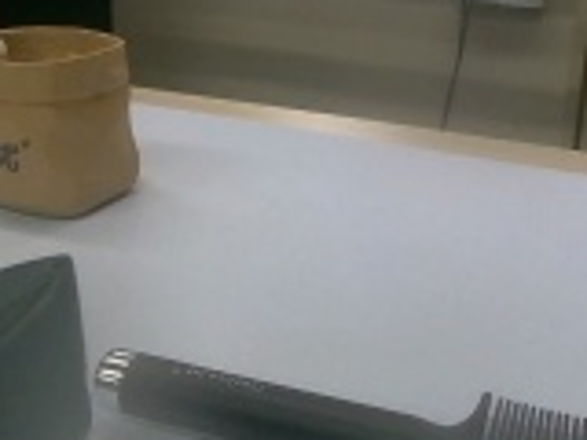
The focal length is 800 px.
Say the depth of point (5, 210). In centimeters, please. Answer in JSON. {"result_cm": 41}
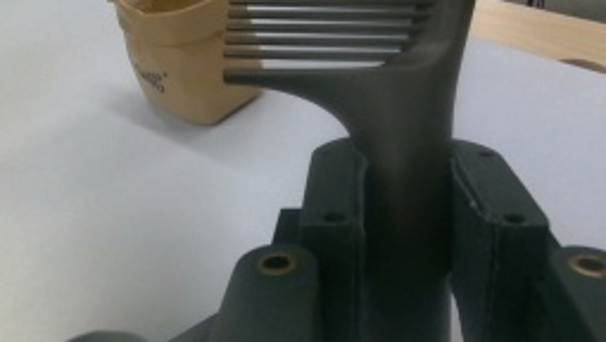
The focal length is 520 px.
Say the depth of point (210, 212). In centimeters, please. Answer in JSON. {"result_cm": 27}
